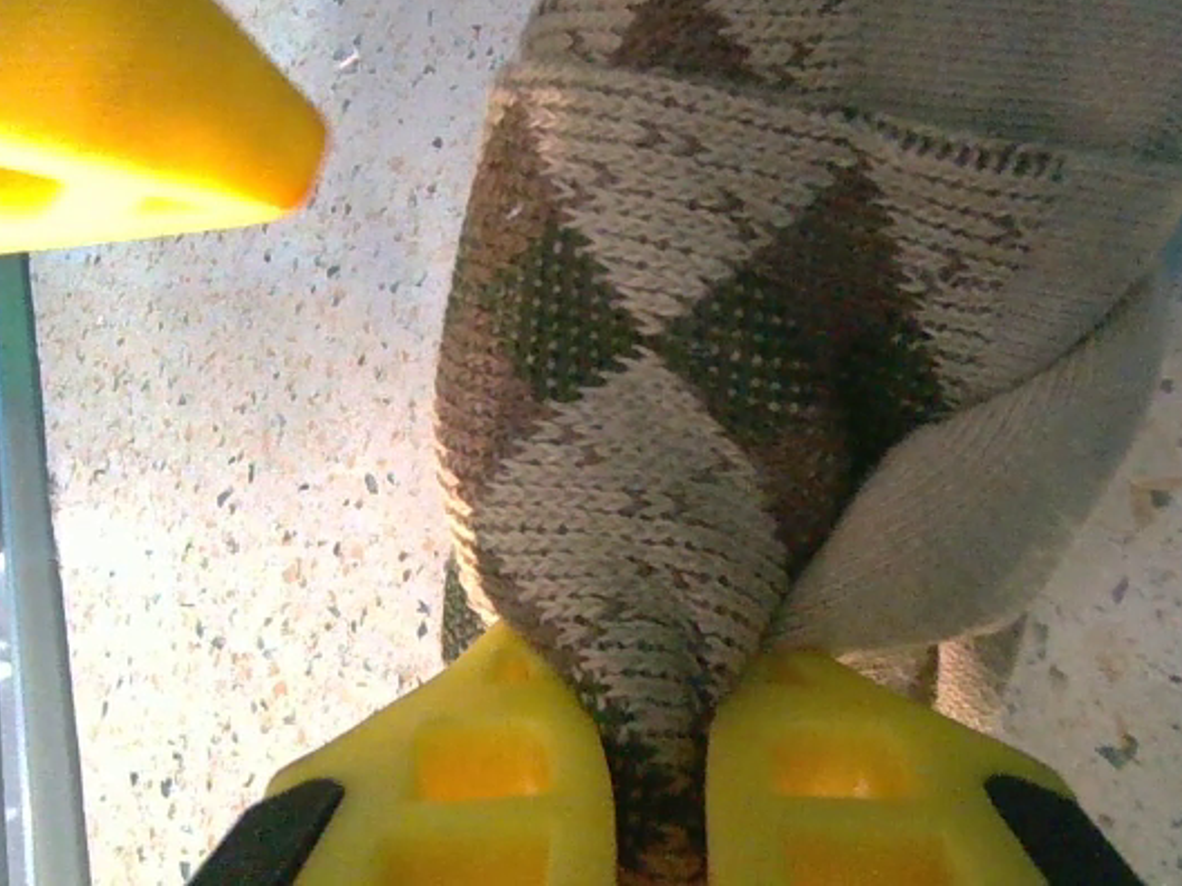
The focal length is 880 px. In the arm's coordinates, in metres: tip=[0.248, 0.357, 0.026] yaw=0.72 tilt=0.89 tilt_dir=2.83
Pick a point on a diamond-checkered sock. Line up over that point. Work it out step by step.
Diamond-checkered sock: pixel (782, 325)
Where the gripper would land: (753, 669)
Offset right in the image ≈ 0.022 m
Offset up in the image ≈ 0.033 m
Image right, in the arm's axes = (cos(yaw), sin(yaw)) = (cos(0.72), sin(0.72)) = (0.752, 0.659)
Image up, in the arm's axes = (-sin(yaw), cos(yaw)) = (-0.659, 0.752)
Move = offset right × image right + offset up × image up = 0.022 × (0.752, 0.659) + 0.033 × (-0.659, 0.752) = (-0.005, 0.039) m
Goal = tip + move = (0.248, 0.357) + (-0.005, 0.039) = (0.243, 0.396) m
Length of the move = √((-0.005)² + 0.039²) = 0.039 m
Lined up before the move (within 0.02 m)? 0.039 ≥ 0.02, so no
